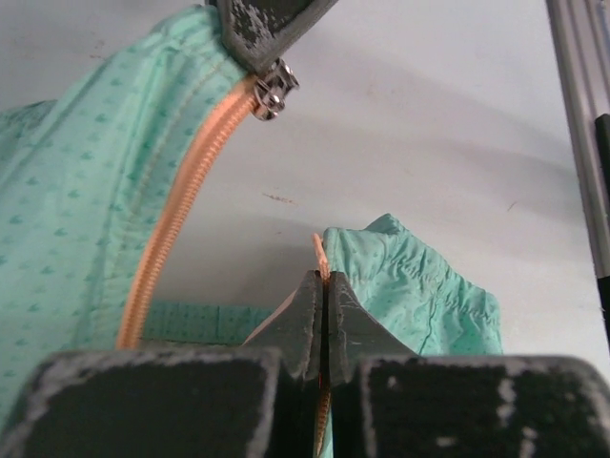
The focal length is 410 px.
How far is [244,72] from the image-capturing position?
11.5 centimetres

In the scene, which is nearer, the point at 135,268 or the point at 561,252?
the point at 135,268

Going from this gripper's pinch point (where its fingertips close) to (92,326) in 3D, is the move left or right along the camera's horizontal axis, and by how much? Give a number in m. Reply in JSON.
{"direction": "left", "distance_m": 0.063}

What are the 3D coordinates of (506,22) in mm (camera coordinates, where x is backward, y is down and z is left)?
(-408, -214, -209)

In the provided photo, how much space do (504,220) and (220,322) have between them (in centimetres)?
22.9

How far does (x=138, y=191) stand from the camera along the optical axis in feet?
0.367

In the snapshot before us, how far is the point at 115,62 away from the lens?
108 mm

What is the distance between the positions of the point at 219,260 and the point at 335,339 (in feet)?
0.552

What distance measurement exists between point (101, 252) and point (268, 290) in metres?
0.142

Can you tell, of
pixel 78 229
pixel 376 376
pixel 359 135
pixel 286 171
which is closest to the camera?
pixel 376 376

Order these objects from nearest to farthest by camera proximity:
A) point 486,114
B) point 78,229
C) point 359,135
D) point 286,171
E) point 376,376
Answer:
point 376,376
point 78,229
point 286,171
point 359,135
point 486,114

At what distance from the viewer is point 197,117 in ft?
0.361

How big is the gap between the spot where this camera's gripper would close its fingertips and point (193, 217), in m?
0.127

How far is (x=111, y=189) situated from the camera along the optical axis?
109 mm

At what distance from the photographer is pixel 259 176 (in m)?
0.271

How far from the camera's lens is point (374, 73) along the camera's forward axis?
1.084ft

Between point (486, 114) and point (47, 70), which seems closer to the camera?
point (47, 70)

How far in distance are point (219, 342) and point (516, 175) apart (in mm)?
272

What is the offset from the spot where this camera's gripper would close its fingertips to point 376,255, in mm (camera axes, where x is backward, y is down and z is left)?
(-92, -3, -35)

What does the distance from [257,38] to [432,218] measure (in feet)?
0.711

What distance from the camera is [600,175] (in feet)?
1.175

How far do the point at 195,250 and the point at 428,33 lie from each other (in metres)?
0.288

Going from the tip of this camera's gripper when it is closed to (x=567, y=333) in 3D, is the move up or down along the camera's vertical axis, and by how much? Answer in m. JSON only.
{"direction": "down", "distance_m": 0.060}

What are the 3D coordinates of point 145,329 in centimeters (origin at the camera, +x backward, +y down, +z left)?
(-21.8, 5.2, 8.2)

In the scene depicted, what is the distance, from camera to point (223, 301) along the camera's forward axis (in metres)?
0.236

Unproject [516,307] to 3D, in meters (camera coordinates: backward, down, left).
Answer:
(-0.288, 0.058, -0.154)
